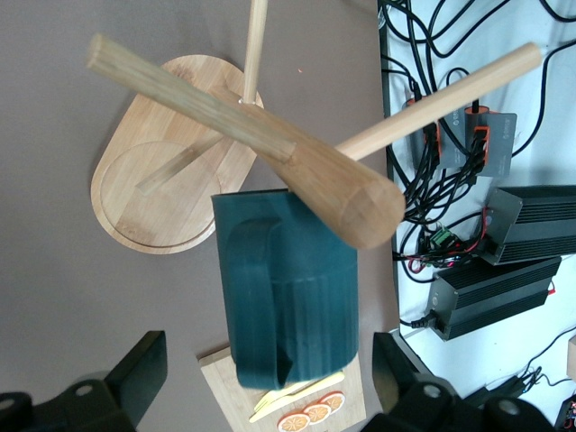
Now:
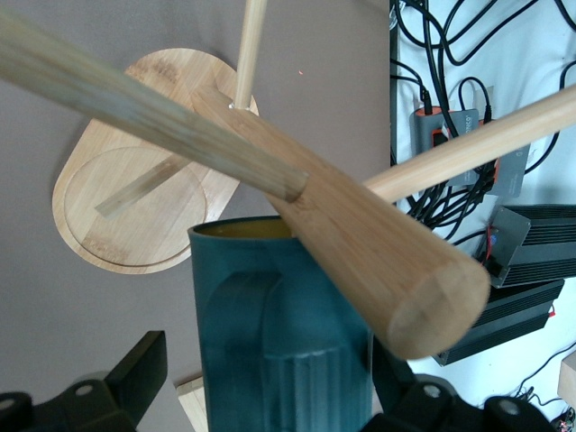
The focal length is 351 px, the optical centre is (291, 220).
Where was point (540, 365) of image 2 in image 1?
[546, 345]
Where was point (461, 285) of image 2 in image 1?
[384, 196]
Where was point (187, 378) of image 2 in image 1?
[208, 351]
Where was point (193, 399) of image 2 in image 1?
[214, 371]
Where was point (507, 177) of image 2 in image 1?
[497, 159]
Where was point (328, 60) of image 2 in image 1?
[324, 59]
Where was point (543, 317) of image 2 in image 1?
[542, 293]
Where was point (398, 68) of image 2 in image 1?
[389, 62]
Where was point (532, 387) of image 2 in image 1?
[539, 367]
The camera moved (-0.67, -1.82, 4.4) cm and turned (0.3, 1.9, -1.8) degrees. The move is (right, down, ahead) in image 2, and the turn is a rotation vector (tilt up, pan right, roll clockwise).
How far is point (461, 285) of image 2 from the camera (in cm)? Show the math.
In image 1: (384, 196)
Lens distortion: small
Corrected for the turn = (384, 196) rotated by (-0.3, -1.9, 1.8) degrees = (372, 201)
Shift in x = 372 - 461 = -89 px
Pixels from centre = 372 - 291 = 81 px
Depth = (focal length · move right - pixels from centre · move ahead) / shift = (351 · (-0.67) - 81 · 4.4) / (-89) = (-235.17 - 356.4) / (-89) = -591.57 / (-89) = 6.6 cm
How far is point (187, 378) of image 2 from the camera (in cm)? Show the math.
In image 1: (208, 351)
Lens distortion: small
Corrected for the turn = (208, 351) rotated by (-0.3, -1.9, 1.8) degrees = (191, 351)
Shift in y = 351 - 378 = -27 px
Pixels from centre = 351 - 220 = 131 px
Depth = (focal length · move down - pixels from centre · move ahead) / shift = (351 · (-1.82) - 131 · 4.4) / (-27) = (-638.82 - 576.4) / (-27) = -1215.22 / (-27) = 45.0 cm
